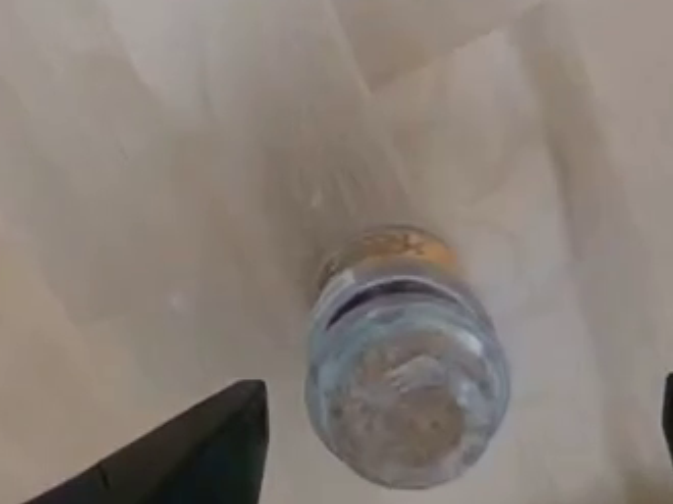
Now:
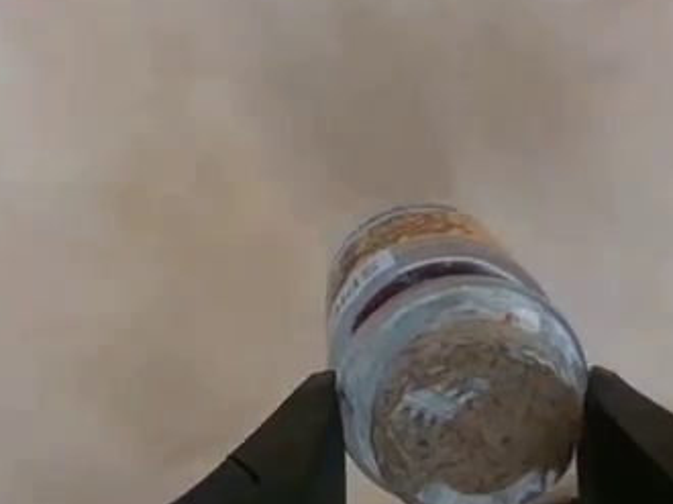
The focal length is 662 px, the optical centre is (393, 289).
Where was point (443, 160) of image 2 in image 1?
[246, 239]
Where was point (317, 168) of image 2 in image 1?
[102, 256]
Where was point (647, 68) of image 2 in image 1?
[457, 127]
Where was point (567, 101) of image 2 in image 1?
[375, 167]
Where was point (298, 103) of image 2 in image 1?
[70, 185]
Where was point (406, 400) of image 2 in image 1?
moved
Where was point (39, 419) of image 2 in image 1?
out of view
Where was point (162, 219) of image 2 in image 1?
out of view
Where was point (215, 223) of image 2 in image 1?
out of view
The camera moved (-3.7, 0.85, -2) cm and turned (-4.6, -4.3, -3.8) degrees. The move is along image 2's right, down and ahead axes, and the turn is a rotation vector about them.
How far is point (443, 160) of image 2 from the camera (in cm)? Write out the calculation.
Same point in image 1: (246, 239)
Lens distortion: small
Corrected for the turn = (246, 239) rotated by (4.6, 4.3, 3.8) degrees = (302, 178)
Disparity in x = 302 - 443 = -141 px
Pixels from centre = 302 - 393 = -91 px
Depth = (focal length · move right - pixels from centre · move ahead) / disparity = (662 · (-3.7) - (-91) · (-2)) / (-141) = (-2449.4 - 182) / (-141) = -2631.4 / (-141) = 18.7 cm
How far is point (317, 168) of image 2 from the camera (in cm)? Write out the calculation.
Same point in image 1: (102, 256)
Lens distortion: small
Corrected for the turn = (102, 256) rotated by (4.6, 4.3, 3.8) degrees = (162, 187)
Disparity in x = 162 - 317 = -155 px
Pixels from centre = 162 - 393 = -231 px
Depth = (focal length · move right - pixels from centre · move ahead) / disparity = (662 · (-3.7) - (-231) · (-2)) / (-155) = (-2449.4 - 462) / (-155) = -2911.4 / (-155) = 18.8 cm
